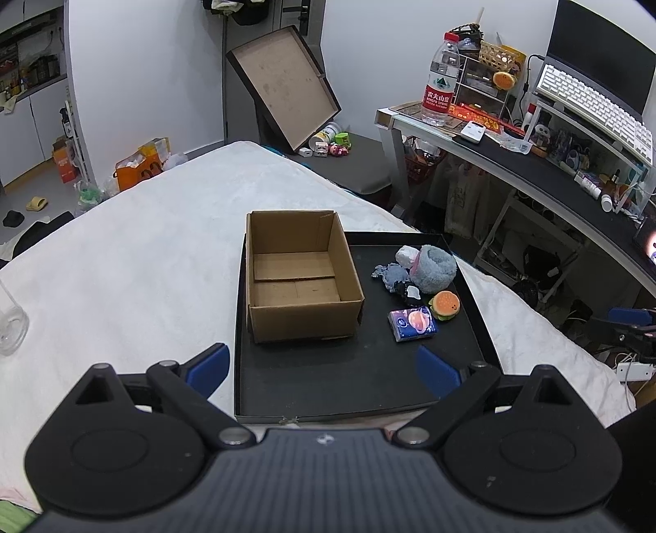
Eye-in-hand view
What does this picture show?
A black two-fingered gripper faces a white-covered table with an open cardboard box and some small soft items on a black tray, in a cluttered room with a computer desk.
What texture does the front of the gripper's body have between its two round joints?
It has a ribbed surface with fine parallel ridges.
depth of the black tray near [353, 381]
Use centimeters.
About 41.5 cm from the camera.
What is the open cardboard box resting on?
The black tray
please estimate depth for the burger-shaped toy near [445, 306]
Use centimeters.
Roughly 49.2 cm from the viewpoint.
